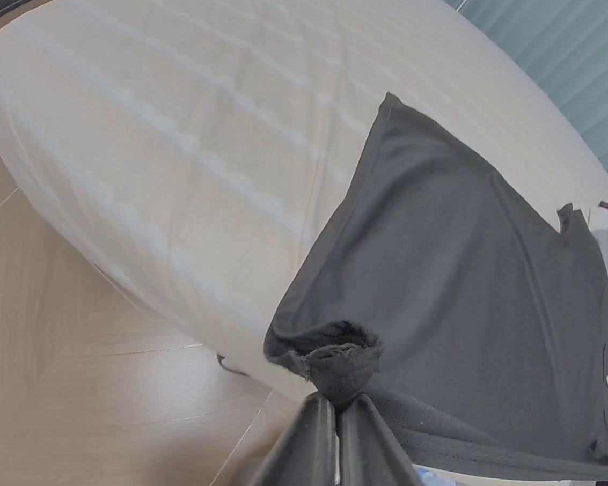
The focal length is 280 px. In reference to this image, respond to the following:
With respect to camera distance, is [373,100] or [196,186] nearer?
[196,186]

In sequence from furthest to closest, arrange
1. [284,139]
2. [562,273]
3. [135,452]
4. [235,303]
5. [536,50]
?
[536,50], [135,452], [562,273], [284,139], [235,303]

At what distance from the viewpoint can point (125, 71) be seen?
0.744ft

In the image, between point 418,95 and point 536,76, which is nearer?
point 418,95

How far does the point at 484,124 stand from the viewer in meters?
0.424

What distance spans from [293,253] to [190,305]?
0.284 feet

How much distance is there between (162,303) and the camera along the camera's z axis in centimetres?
22.8

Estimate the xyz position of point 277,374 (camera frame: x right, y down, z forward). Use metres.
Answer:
(-0.022, 0.103, 0.207)

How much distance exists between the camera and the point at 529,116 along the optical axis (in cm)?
58.3

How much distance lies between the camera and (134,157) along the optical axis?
0.654 ft

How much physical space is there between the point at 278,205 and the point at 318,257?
52 mm

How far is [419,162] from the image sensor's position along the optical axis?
29.8 centimetres

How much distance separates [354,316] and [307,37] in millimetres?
380

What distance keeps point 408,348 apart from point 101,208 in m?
0.259

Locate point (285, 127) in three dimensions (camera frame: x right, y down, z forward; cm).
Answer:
(-1.9, -11.0, 25.8)

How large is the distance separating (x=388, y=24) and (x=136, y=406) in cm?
88.7

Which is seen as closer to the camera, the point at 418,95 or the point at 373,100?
the point at 373,100

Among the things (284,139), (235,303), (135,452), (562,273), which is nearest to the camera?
(235,303)

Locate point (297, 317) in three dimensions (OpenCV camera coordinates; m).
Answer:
(-0.005, 0.050, 0.186)

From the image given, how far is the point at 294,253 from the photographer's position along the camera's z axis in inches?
8.26

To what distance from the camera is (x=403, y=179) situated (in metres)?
0.276

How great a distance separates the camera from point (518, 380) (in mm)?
210

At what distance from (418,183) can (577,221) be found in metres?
0.439
